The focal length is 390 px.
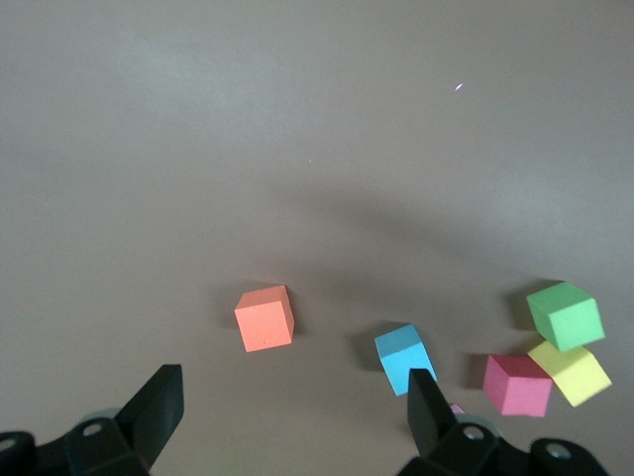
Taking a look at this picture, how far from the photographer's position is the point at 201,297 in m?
0.54

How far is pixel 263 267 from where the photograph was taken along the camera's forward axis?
52.8cm

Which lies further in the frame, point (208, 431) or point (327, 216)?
point (208, 431)

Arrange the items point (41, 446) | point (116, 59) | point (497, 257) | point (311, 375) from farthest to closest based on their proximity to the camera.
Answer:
1. point (311, 375)
2. point (497, 257)
3. point (116, 59)
4. point (41, 446)

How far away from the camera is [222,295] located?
0.54m

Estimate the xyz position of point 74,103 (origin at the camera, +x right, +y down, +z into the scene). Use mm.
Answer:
(-304, -172, 471)

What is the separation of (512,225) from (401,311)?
193mm

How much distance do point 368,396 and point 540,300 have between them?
28.2cm

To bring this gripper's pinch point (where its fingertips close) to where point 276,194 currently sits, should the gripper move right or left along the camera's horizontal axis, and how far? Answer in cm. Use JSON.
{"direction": "left", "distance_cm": 4.6}

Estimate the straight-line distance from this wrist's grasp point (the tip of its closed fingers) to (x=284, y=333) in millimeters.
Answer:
328

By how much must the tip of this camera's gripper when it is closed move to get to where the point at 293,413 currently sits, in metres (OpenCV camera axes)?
(-0.030, 0.198, 0.419)

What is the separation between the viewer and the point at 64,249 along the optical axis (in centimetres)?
51.4

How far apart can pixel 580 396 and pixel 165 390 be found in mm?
578

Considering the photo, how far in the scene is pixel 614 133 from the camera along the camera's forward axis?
0.50 meters

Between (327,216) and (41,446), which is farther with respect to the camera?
(327,216)

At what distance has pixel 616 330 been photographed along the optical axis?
1.857 ft

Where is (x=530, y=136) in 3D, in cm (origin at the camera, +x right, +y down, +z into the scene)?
(27.4, -13.8, 49.6)

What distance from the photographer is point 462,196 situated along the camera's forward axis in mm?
512

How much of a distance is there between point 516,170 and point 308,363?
0.39 meters

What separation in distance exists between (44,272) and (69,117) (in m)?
0.21

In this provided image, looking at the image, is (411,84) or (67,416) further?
(67,416)

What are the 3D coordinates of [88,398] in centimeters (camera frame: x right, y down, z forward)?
(-34.5, 23.2, 56.7)

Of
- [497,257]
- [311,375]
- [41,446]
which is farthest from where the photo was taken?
[311,375]

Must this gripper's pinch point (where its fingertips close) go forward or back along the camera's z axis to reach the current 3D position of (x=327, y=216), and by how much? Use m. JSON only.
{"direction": "forward", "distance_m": 0.349}

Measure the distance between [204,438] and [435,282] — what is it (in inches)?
16.70

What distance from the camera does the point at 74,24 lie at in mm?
451

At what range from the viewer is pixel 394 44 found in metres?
0.47
